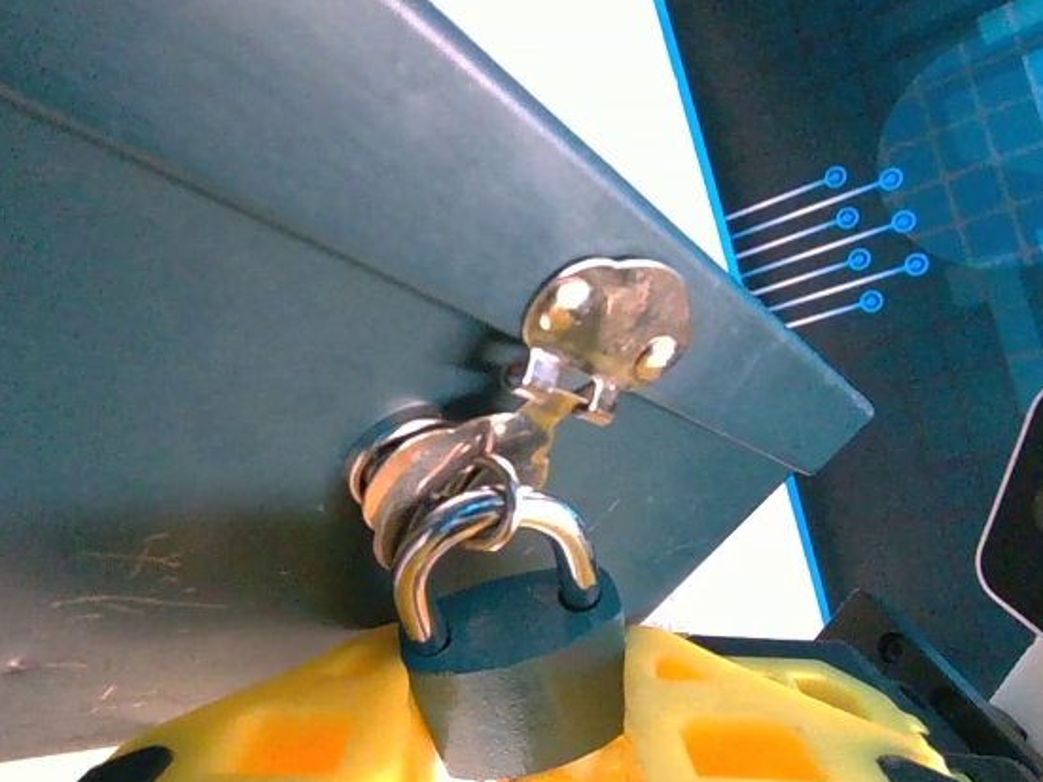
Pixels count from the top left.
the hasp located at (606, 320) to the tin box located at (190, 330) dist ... 3.6 cm
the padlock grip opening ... 2.4 cm
